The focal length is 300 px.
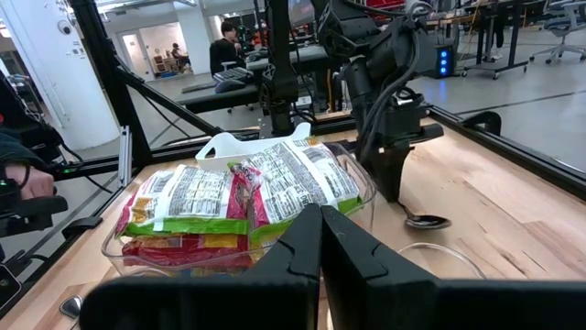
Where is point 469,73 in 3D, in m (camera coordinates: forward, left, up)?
(4.888, -2.904, 1.539)

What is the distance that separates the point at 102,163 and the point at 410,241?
0.765 meters

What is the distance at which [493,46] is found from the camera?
4868 millimetres

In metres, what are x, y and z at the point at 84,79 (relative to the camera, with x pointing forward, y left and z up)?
(3.479, 2.468, 1.033)

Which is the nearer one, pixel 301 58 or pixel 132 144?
pixel 132 144

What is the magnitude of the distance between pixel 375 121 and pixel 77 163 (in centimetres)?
79.5

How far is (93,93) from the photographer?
11.607 ft

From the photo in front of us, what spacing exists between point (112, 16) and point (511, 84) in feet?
18.975

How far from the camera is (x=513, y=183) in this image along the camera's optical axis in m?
0.432

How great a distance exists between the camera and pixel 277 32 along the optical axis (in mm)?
612

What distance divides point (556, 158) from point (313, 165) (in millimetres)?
2792

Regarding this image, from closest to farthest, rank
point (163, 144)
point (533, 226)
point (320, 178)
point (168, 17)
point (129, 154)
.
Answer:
point (320, 178)
point (533, 226)
point (129, 154)
point (163, 144)
point (168, 17)

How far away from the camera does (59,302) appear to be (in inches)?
14.07

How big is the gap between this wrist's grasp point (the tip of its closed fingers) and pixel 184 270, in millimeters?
219

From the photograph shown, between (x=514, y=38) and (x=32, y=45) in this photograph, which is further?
(x=514, y=38)

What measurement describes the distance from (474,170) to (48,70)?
439.4cm

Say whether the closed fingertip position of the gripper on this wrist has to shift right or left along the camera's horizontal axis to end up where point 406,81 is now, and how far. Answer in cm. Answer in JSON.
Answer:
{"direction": "right", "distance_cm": 12.9}

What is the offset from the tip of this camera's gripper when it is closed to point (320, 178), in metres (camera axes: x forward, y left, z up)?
(0.167, -0.014, 0.008)

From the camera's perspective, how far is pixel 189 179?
0.988 feet

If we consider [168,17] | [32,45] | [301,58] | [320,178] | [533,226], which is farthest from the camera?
[168,17]

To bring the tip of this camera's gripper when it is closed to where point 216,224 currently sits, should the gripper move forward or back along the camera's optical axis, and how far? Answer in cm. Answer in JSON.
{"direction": "forward", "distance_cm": 15.3}

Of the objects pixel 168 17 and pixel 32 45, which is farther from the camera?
pixel 168 17

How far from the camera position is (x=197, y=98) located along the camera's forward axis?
1175 mm

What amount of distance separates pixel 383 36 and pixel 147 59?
5067mm

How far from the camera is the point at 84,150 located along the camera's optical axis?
369.0cm

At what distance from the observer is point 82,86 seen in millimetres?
3494

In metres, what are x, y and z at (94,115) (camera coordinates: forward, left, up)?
(3.610, 2.435, 0.622)
